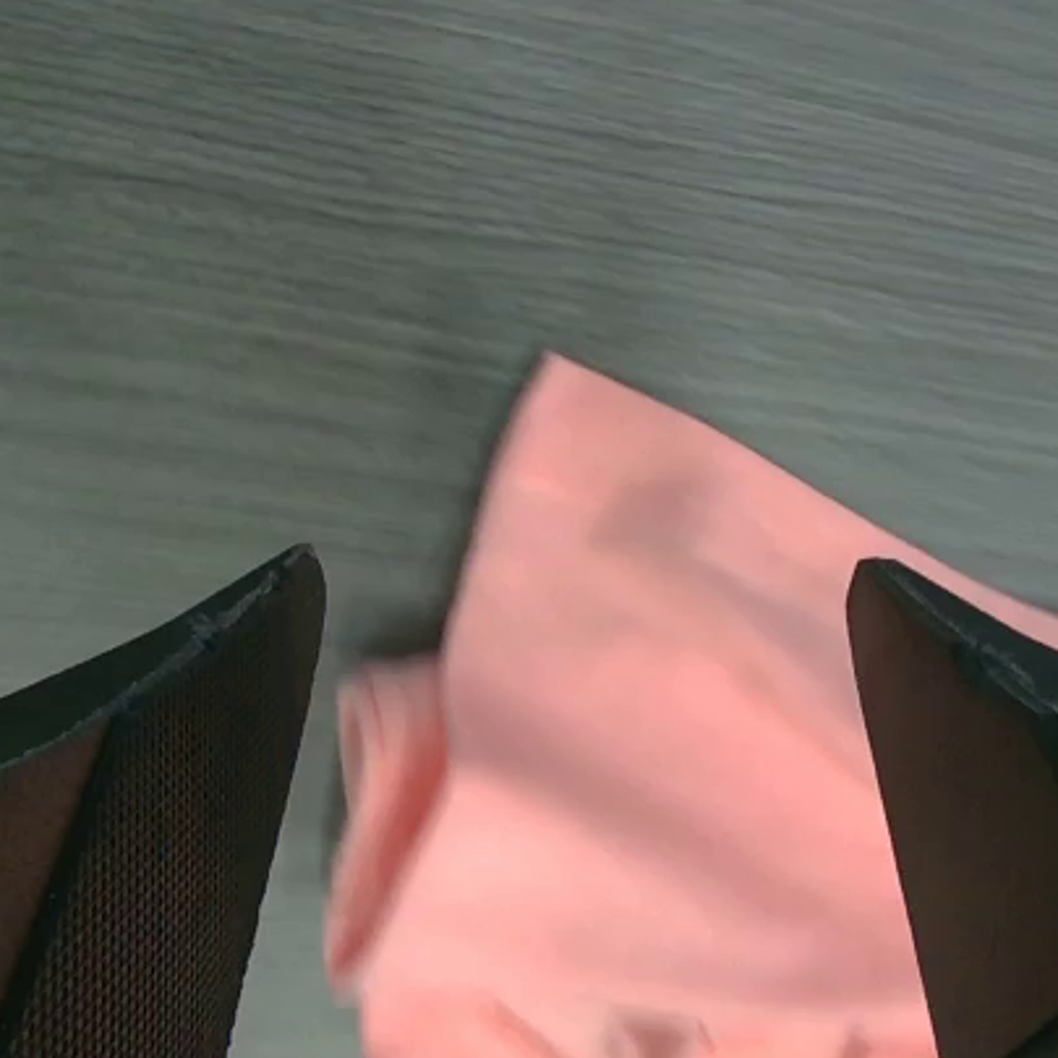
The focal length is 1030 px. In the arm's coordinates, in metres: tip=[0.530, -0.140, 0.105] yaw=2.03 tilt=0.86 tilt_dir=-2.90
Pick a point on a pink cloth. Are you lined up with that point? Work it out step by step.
Pink cloth: at (617, 860)
Spot straight below the gripper: (506, 515)
Error right in the image ≈ 0.018 m
Error up in the image ≈ -0.069 m
Image right, in the arm's axes = (cos(yaw), sin(yaw)) = (cos(2.03), sin(2.03)) = (-0.443, 0.896)
Image up, in the arm's axes = (-sin(yaw), cos(yaw)) = (-0.896, -0.443)
Move = error right × image right + error up × image up = 0.018 × (-0.443, 0.896) + (-0.069) × (-0.896, -0.443) = (0.054, 0.047) m
Goal = tip + move = (0.530, -0.140) + (0.054, 0.047) = (0.584, -0.093) m
Length of the move = √(0.054² + 0.047²) = 0.072 m
Lined up (within 0.02 m)? 0.072 ≥ 0.02, so no
